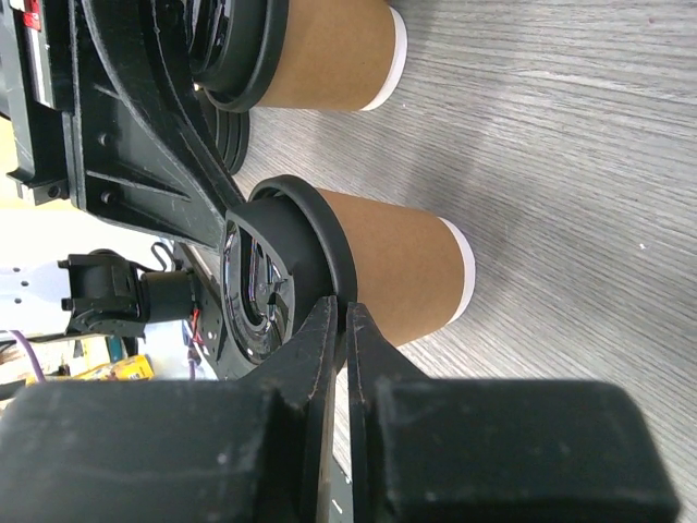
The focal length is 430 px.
(1) Determine whether the point at (110, 339) is positioned at a distance of less than 46 cm from the camera. Return JSON.
Solution: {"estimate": false}
(2) Find the distance between the point at (499, 467) and the camera. In centimetres, please. Return JSON.
Solution: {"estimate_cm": 3.0}
(3) Need depth of the point at (35, 150) from the camera. In centimetres, please. Return JSON.
Solution: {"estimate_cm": 18.1}
(4) Give me the depth of the point at (529, 257). In centimetres, please. Return JSON.
Solution: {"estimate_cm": 19.1}
